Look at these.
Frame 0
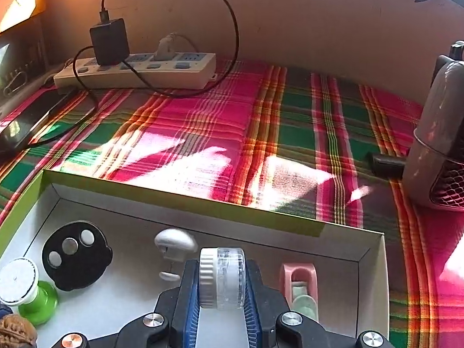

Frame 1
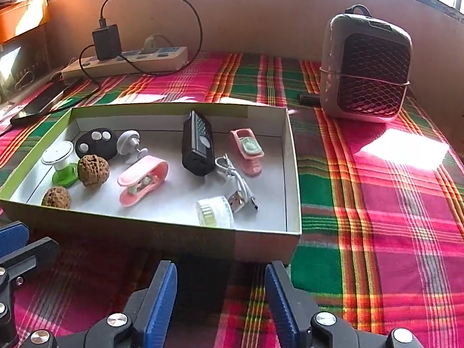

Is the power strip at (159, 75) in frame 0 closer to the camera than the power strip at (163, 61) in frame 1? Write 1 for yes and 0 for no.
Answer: 1
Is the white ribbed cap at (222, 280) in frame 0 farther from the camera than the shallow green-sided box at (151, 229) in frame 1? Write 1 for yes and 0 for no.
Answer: 0
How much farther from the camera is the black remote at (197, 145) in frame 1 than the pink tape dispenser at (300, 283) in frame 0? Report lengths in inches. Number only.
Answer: 3.2
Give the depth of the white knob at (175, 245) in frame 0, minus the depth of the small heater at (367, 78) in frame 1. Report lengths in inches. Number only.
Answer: -3.8
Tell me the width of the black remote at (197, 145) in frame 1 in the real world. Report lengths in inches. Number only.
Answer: 1.1
